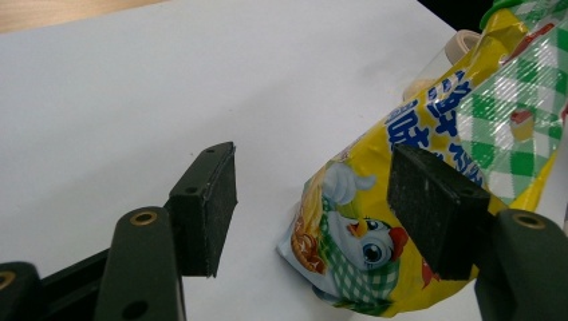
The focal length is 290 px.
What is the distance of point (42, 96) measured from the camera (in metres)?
0.224

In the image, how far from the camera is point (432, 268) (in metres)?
0.078

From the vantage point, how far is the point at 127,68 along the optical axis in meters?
0.264

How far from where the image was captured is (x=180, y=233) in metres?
0.073

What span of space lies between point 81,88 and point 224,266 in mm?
187

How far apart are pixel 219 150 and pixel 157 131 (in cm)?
16.2

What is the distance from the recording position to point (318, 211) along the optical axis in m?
0.187

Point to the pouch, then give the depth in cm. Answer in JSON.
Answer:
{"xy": [374, 221], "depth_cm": 15.4}

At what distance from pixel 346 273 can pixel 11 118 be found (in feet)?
0.835

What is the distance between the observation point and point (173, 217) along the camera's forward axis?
0.074 m

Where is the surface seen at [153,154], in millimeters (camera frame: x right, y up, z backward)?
(-103, 5, -228)

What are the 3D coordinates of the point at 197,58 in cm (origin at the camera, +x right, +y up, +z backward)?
(-9.0, 10.6, -30.0)

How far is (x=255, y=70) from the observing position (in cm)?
31.9

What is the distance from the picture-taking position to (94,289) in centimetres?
6.2

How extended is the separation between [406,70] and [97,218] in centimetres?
41.7

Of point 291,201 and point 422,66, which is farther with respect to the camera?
point 422,66

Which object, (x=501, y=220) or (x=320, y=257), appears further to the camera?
(x=320, y=257)

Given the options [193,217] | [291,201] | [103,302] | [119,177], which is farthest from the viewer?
[291,201]
